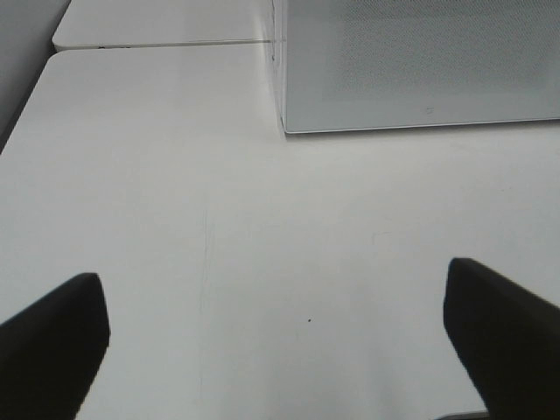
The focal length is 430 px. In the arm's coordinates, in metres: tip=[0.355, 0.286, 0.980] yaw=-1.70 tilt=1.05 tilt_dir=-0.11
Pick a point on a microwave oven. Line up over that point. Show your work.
Microwave oven: at (360, 65)
Where the gripper would land: below the picture
Gap right in the picture: about 0.087 m
Gap up in the picture: about 0.349 m
Picture right, in the arm's axes = (cos(yaw), sin(yaw)) = (cos(-1.70), sin(-1.70)) = (-0.129, -0.992)
Picture up, in the arm's axes = (-sin(yaw), cos(yaw)) = (0.992, -0.129)
Move = gap right * picture right + gap up * picture up = 0.087 * (-0.129, -0.992) + 0.349 * (0.992, -0.129) = (0.335, -0.131) m
Goal = tip + move = (0.355, 0.286) + (0.335, -0.131) = (0.690, 0.155) m
Length of the move = sqrt(0.335^2 + (-0.131)^2) = 0.360 m
Already lined up (within 0.02 m)? 0.360 >= 0.02, so no
